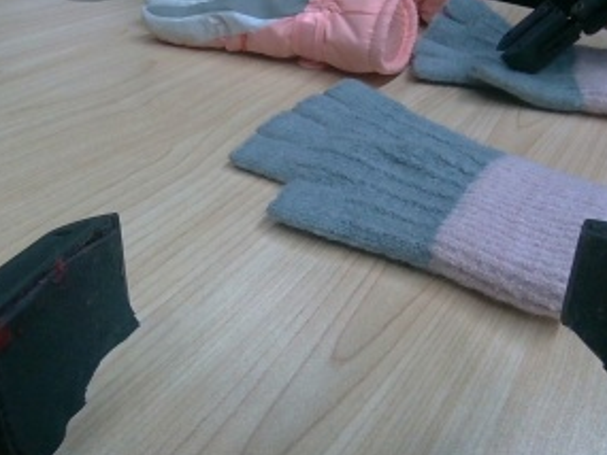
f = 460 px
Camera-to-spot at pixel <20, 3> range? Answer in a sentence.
Its depth is about 39.2 centimeters.
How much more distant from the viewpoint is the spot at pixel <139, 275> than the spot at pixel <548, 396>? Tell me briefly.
2.8 centimeters more distance.
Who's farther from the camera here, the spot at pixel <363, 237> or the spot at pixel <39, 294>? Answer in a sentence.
The more distant is the spot at pixel <363, 237>.
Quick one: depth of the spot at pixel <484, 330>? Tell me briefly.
15.6 centimeters from the camera.
